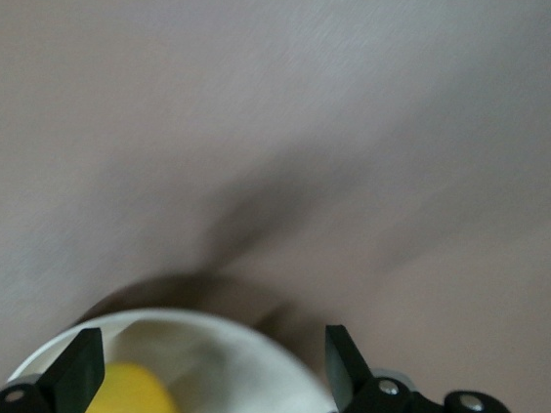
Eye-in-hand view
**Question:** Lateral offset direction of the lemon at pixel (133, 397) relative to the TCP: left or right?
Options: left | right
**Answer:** left

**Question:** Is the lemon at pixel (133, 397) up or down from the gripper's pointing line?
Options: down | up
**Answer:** down

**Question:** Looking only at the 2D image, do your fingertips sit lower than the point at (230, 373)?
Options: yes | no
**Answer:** no

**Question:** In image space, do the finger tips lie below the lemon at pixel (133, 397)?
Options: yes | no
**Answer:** no

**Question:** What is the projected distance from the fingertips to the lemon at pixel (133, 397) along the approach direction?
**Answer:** 0.5 in

